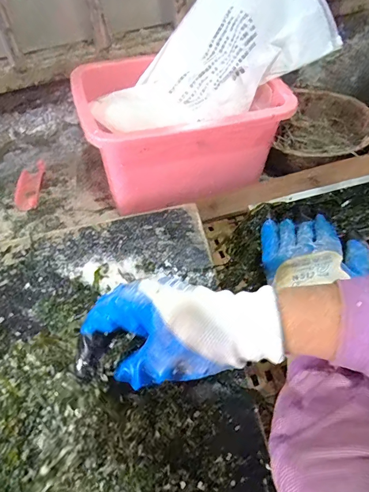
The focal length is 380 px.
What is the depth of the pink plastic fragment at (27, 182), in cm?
58.4
